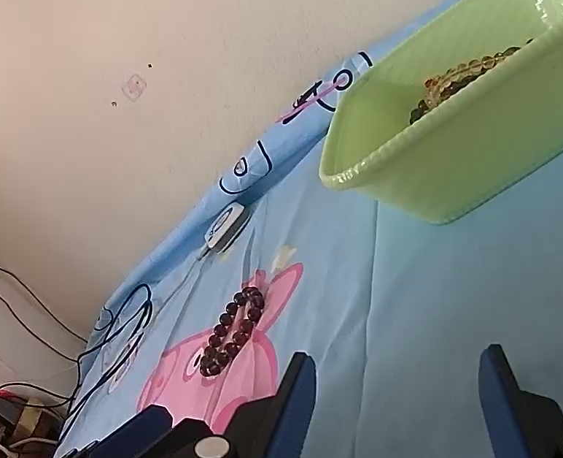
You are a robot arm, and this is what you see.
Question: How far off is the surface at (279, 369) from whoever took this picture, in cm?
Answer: 22.4 cm.

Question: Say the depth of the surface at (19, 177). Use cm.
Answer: 64.9 cm.

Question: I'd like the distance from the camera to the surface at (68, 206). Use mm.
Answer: 661 mm.

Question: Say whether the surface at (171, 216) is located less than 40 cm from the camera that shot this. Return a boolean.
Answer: False

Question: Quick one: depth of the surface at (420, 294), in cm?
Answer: 17.5 cm.

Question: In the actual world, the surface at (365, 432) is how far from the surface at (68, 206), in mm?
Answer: 644 mm.

